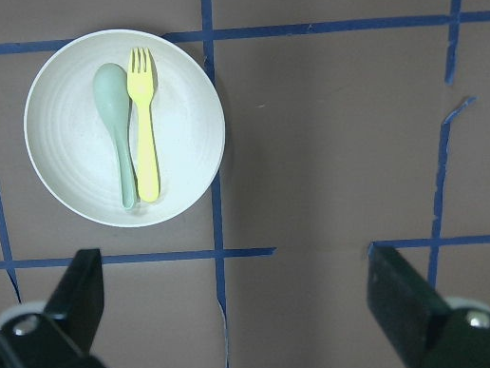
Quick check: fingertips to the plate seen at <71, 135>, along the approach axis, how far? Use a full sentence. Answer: Ignoring sideways offset, the plate seen at <71, 135> is ahead of the fingertips along the gripper's pointing direction by 30.2 centimetres.
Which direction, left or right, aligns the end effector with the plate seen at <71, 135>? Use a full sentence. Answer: The plate seen at <71, 135> is positioned to the gripper's left.
